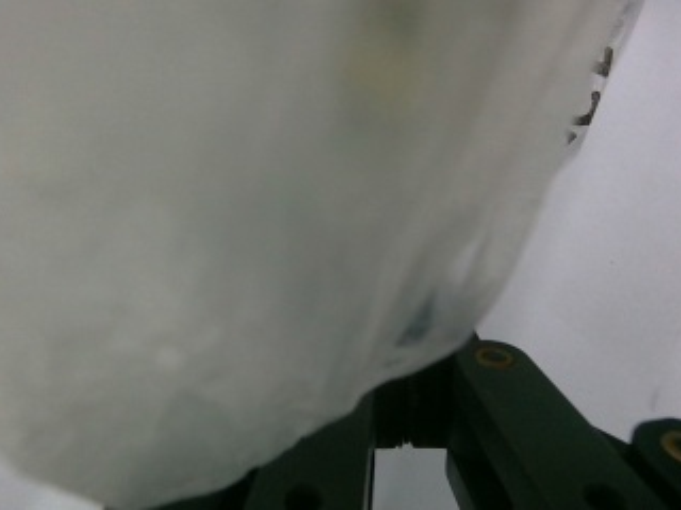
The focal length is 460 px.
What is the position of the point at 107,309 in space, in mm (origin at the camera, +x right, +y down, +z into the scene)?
(-49, 11, 97)

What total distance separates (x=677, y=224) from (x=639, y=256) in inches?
0.65

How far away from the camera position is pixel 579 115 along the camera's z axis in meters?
0.121

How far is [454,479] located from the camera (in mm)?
71

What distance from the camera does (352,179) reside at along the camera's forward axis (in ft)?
0.362

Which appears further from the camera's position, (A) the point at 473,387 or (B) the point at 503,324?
(B) the point at 503,324

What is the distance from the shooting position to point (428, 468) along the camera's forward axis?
86 mm

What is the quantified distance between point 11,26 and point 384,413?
0.442 feet

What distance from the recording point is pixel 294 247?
104 millimetres

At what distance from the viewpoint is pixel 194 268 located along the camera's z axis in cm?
10.3

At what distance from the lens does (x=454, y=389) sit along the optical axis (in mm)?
73

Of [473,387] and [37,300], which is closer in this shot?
[473,387]

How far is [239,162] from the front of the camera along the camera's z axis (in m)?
0.112

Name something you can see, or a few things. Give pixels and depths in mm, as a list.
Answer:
- bag [213,236]: 106 mm

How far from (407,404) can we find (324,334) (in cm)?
2.4

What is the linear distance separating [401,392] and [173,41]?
0.341 feet

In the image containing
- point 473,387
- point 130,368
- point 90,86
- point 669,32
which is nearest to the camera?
point 473,387

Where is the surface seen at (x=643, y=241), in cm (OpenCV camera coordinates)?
(8.4, -0.4, 12.7)
